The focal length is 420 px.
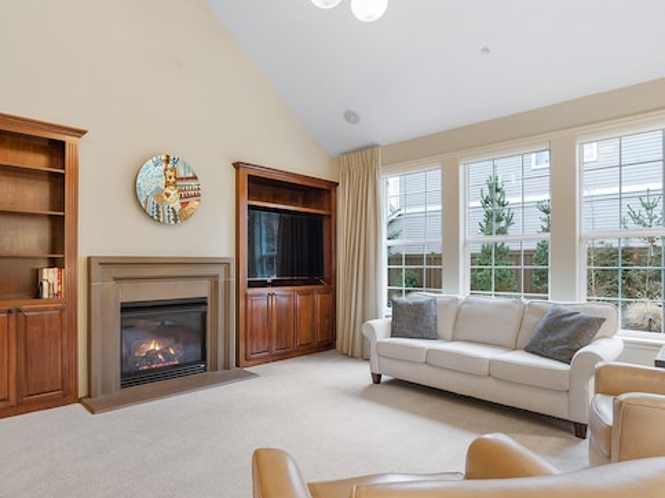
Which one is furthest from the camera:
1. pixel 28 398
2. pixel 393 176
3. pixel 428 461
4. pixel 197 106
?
pixel 393 176

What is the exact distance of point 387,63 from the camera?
4300 mm

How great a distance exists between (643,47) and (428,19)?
164 centimetres

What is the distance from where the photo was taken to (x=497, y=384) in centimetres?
348

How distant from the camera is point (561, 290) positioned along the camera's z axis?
418cm

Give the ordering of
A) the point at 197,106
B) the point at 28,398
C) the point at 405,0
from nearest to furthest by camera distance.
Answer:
the point at 28,398, the point at 405,0, the point at 197,106

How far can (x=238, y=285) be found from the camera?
4725mm

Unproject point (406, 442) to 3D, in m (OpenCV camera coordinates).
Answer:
(0.49, 1.31, 2.87)

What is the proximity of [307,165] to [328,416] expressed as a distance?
336cm

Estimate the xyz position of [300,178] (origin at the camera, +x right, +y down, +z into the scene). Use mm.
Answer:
(-429, -908, 5411)

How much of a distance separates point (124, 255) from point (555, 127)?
168 inches

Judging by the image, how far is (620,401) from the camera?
189 cm

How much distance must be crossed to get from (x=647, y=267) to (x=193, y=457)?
13.0 feet

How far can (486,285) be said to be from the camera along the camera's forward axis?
188 inches

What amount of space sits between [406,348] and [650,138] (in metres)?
2.75

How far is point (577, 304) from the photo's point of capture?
3.76 m

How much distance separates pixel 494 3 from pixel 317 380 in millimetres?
3663

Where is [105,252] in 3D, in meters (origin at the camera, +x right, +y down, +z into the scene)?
(-2.09, 0.03, 3.66)

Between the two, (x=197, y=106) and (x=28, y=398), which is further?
(x=197, y=106)

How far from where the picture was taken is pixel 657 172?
3.88m

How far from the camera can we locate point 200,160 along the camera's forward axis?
14.6ft

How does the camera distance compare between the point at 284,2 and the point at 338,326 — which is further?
the point at 338,326

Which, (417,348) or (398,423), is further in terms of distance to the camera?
(417,348)
